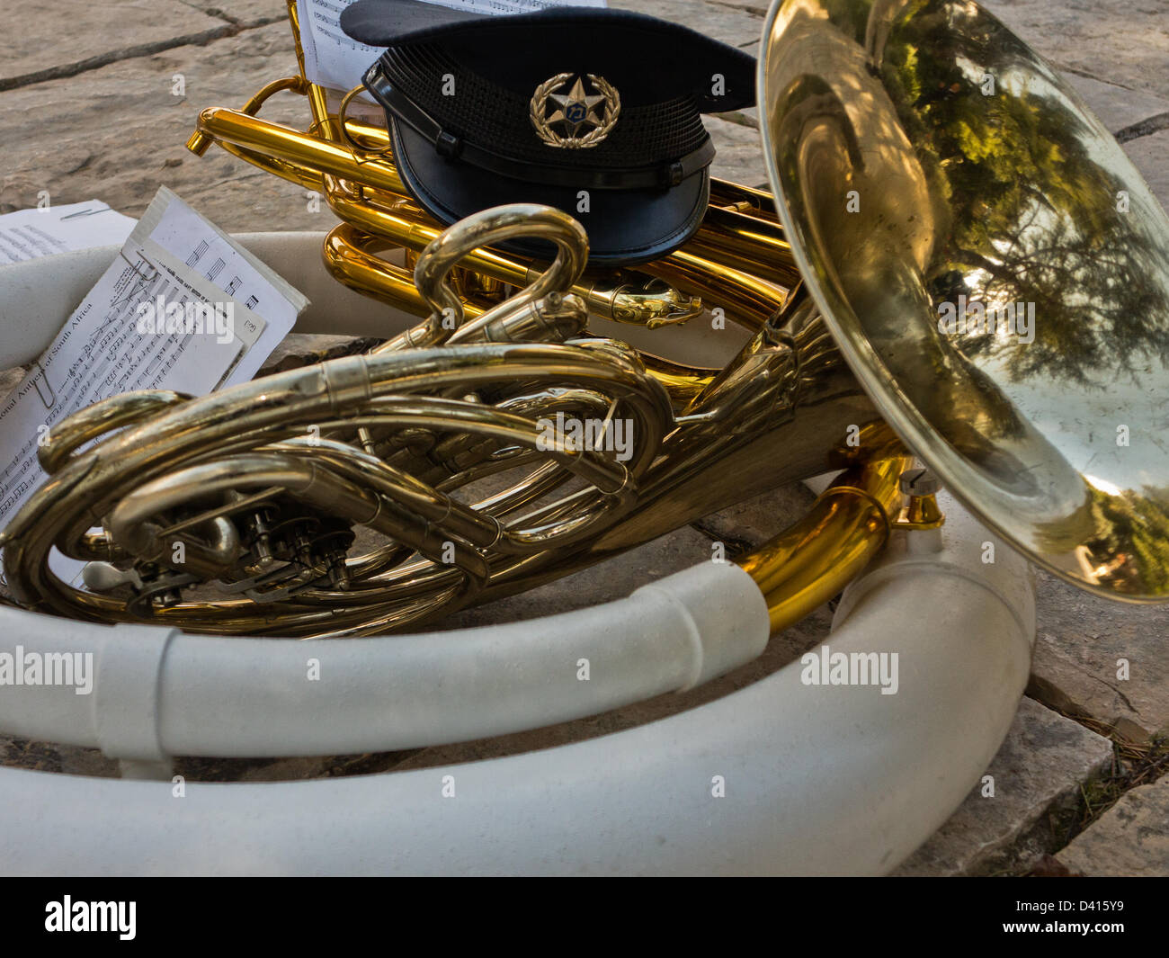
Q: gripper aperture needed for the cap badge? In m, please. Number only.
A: 0.056
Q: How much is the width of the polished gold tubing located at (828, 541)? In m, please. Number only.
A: 0.046
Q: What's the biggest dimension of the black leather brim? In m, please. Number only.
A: 0.192
